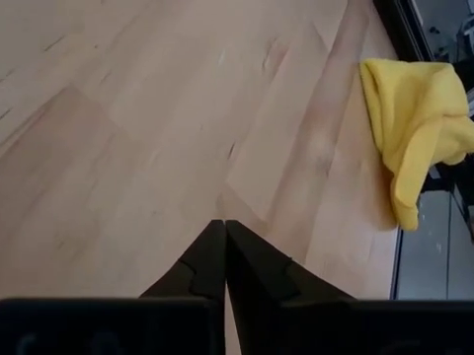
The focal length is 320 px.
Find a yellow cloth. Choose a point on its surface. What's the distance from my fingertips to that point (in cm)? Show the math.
Where the fingertips would meet: at (227, 236), depth ≈ 11.0 cm
Yellow cloth: at (427, 133), depth ≈ 31.2 cm
Forward = object depth - fingertip depth = 31.2 - 11.0 = 20.2 cm
Right of the fingertips ≈ 21.6 cm
Down from the fingertips ≈ -6.6 cm
Total distance = √(forward² + right² + down²) = √(20.2² + 21.6² + (-6.6)²) = 30.3 cm
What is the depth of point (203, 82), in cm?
18.2
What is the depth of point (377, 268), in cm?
30.4
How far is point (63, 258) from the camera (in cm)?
12.1
